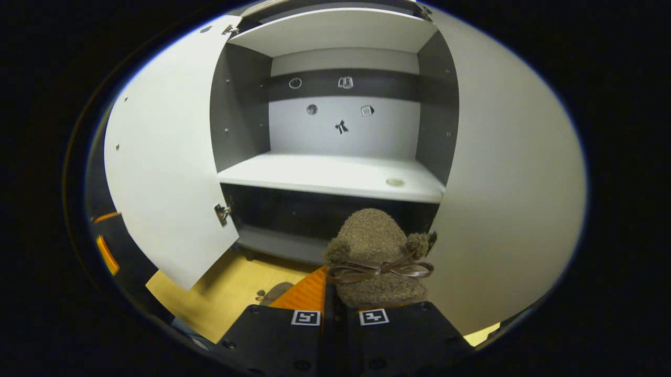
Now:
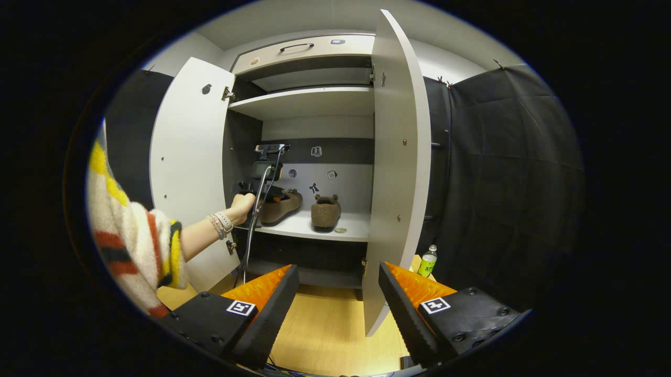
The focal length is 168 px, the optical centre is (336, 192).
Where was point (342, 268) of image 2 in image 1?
hidden
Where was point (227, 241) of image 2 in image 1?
[217, 205]
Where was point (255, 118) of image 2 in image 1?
[262, 53]
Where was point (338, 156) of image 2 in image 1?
[375, 88]
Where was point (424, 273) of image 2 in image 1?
hidden
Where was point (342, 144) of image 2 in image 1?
[380, 75]
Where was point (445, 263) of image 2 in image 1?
hidden
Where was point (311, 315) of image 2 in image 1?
hidden
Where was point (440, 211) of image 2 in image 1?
hidden
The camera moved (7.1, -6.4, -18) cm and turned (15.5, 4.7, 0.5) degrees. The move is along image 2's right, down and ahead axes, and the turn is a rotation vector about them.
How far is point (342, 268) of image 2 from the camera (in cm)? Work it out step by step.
In image 1: hidden, so can't triangulate
Estimated depth ≈ 53.6 cm
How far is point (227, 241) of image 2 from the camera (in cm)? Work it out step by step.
In image 1: (217, 205)
Lens distortion: too large to triangulate
Estimated depth ≈ 45.3 cm
